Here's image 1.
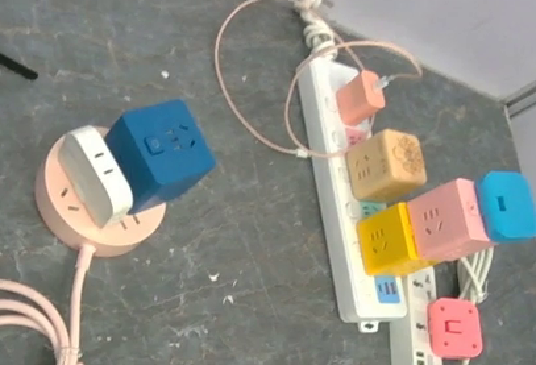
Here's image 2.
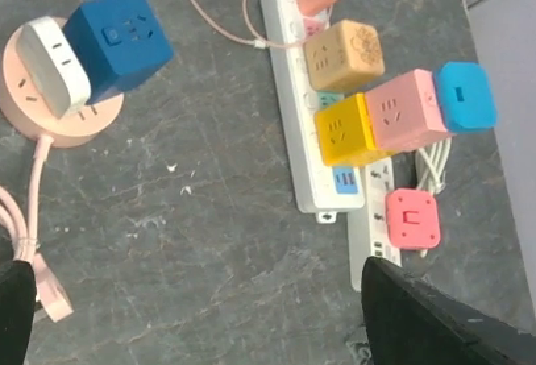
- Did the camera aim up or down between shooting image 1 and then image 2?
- down
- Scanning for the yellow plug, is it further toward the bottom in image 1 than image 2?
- yes
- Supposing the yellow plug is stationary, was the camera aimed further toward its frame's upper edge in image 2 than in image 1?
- no
